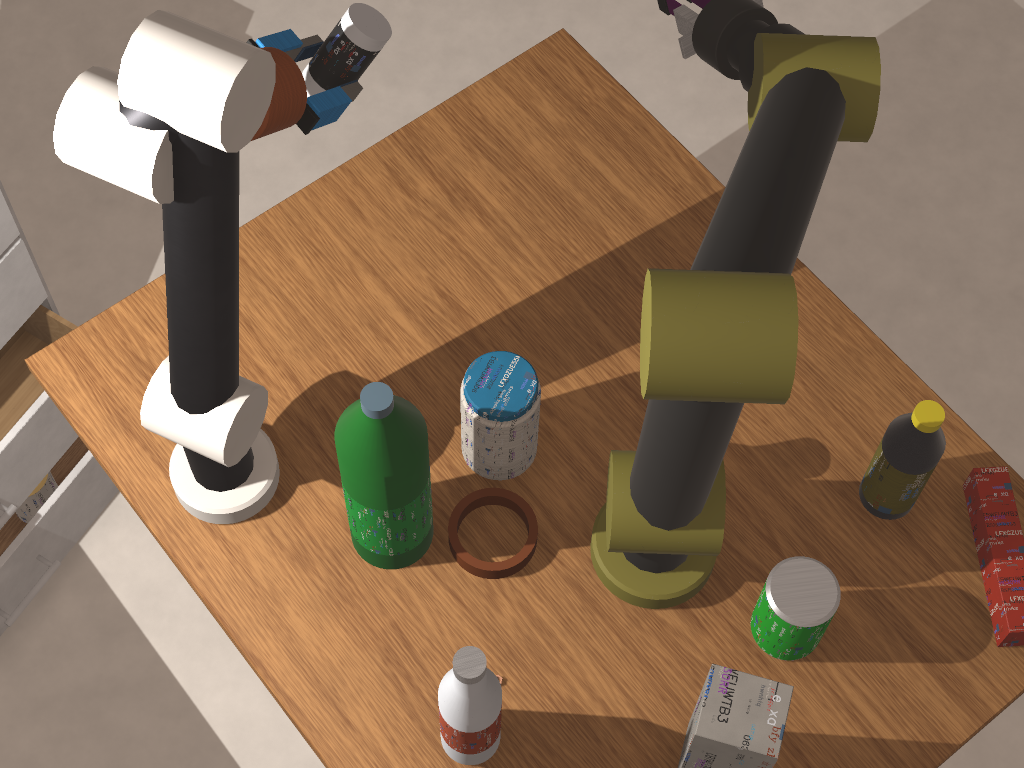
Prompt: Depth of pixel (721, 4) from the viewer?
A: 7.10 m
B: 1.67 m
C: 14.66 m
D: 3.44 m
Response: B

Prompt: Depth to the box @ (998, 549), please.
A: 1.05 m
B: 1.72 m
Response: B

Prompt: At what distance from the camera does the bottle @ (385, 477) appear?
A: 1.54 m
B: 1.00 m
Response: A

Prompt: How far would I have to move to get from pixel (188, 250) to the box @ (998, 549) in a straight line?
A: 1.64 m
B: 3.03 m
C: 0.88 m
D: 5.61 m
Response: C

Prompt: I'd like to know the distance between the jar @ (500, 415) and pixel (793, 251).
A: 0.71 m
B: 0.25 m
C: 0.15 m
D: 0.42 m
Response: D

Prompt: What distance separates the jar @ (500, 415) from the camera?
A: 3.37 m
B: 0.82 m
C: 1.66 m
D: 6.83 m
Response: C

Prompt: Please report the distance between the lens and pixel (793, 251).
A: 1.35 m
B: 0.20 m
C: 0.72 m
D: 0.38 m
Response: A

